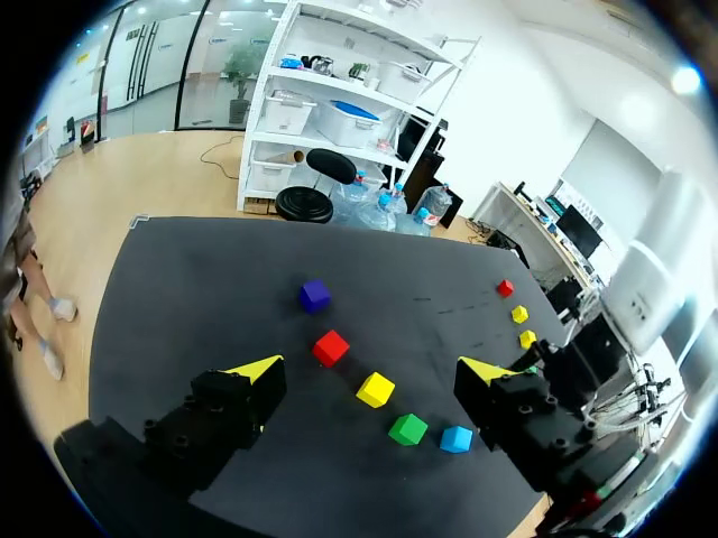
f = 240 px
So which is further, the red cube seen at (504,287) or the spot at (486,206)? Format: JSON
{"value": "spot at (486,206)"}
the spot at (525,304) further from lens than the spot at (546,207)
Format: JSON
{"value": false}
depth of the spot at (217,118)
[centimeters] Format: JSON
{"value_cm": 212}
I need to know if the spot at (449,219) is closer than 300 cm to the camera. Format: JSON
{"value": true}
Camera distance of the spot at (405,87) (centimeters)? Format: JSON
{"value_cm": 109}
How far into the scene is the spot at (393,118), counting from the camera (centimeters)? Format: JSON
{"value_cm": 164}
what's the real distance the spot at (525,304) to the red cube seen at (504,287)
[centimeters] Format: JSON
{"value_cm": 13}
